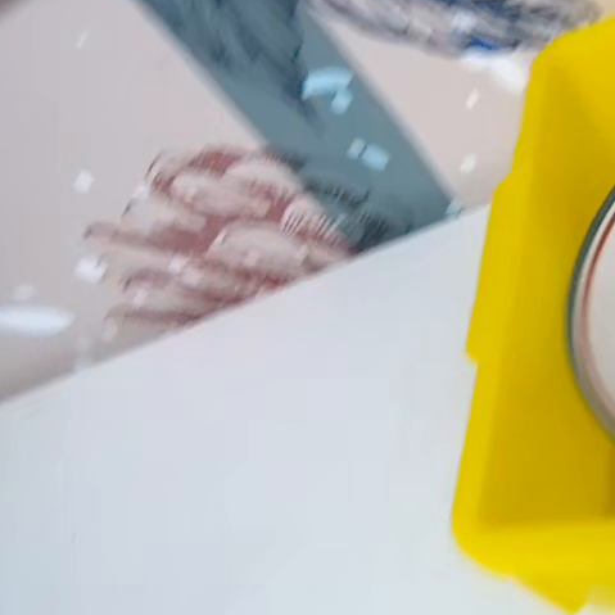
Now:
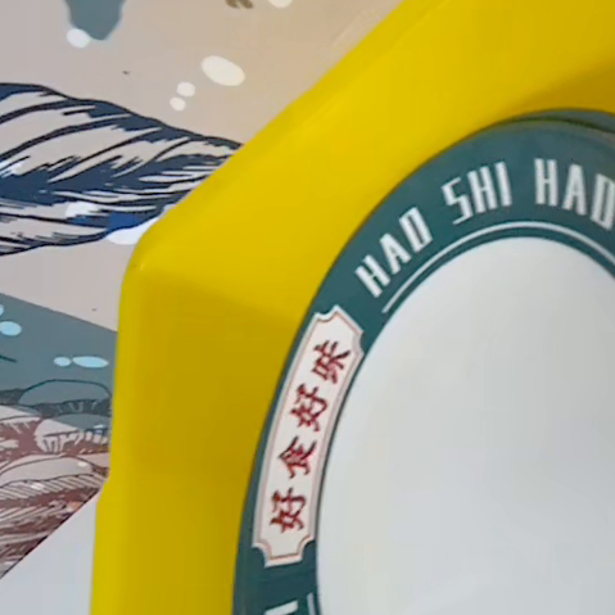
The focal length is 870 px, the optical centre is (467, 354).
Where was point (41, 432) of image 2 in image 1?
[293, 207]
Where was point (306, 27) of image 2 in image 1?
out of view
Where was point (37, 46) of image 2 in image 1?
out of view
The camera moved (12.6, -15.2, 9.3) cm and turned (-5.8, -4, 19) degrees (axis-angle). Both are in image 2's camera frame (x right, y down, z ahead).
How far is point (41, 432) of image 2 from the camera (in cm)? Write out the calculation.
Same point in image 1: (293, 207)
Lens distortion: small, but non-square pixels can throw off triangulation
Depth: about 48.2 cm
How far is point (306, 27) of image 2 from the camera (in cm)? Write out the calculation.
Same point in image 1: out of view, so can't triangulate
Depth: about 30.8 cm
